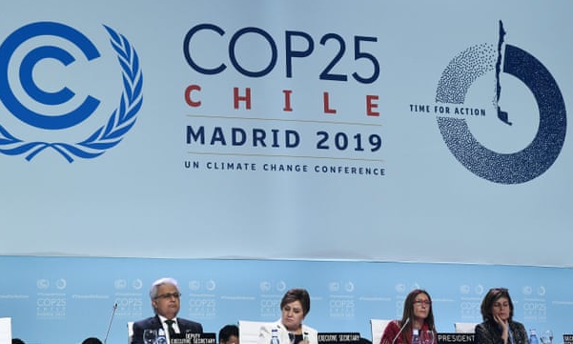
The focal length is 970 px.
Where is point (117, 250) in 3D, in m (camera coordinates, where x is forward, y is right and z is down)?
(6.74, -1.17, 0.54)

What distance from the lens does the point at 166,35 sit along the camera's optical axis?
23.2ft

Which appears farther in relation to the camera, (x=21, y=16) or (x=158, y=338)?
(x=21, y=16)

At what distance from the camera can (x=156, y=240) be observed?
22.3 ft

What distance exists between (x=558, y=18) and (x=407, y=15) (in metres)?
1.35

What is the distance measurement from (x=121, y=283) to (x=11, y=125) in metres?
1.33

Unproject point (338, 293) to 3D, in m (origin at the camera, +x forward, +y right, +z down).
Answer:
(7.16, 0.39, 0.90)

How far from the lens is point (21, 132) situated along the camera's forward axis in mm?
6714

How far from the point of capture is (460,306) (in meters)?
7.39

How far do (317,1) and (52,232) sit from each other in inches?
103

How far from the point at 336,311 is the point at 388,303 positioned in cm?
41

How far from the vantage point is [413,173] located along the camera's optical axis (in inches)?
289

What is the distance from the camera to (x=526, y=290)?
7543 millimetres

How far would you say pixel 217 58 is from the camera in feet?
23.4

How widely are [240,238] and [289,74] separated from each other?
1276 mm

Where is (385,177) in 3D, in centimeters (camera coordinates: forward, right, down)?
(727, 74, 4)

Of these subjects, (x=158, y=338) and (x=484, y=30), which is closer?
(x=158, y=338)

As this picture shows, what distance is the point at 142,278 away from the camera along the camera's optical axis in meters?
6.85

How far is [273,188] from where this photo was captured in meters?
7.08

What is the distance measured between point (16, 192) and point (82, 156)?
512 millimetres

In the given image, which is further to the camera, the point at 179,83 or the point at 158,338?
the point at 179,83
